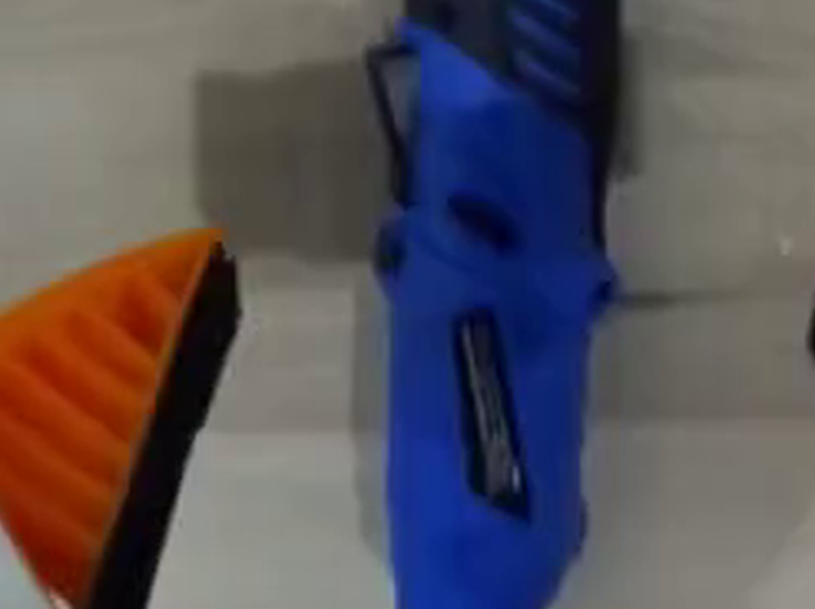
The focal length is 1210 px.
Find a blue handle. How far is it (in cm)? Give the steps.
Location: (508, 38)
Edges: (385, 223), (601, 223)
Size in pixels = 601 - 385 = 216 px
Actual size ≈ 4.8 cm
Distance = focal length × actual size / size in pixels = 1210 × 4.8 / 216 = 26.9 cm
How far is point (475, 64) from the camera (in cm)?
25.8
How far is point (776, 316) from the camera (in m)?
0.316
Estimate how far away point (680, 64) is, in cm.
29.7
